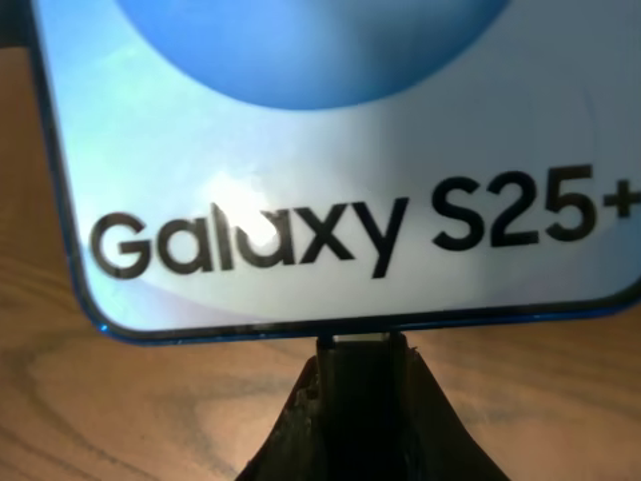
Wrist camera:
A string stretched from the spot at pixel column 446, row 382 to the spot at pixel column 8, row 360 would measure 26 cm.
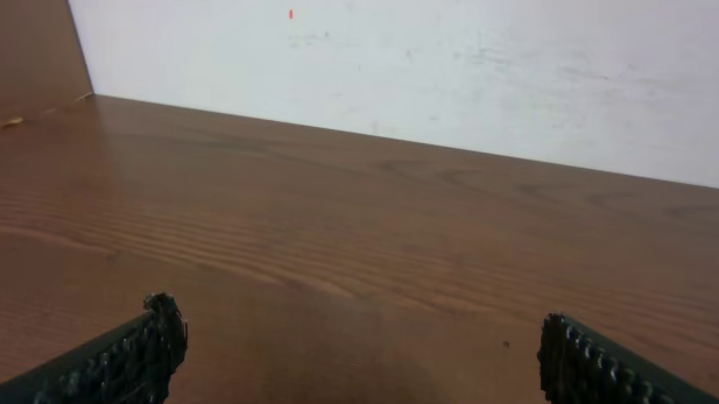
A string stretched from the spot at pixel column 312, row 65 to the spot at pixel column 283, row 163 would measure 17 cm.
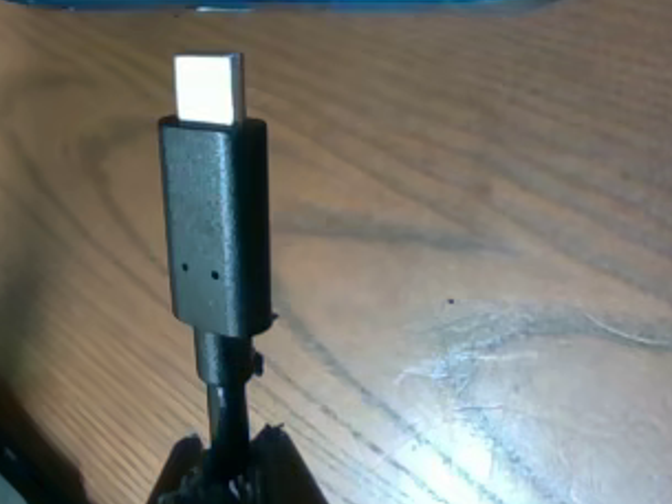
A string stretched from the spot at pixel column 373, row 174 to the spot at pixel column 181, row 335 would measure 12 cm.
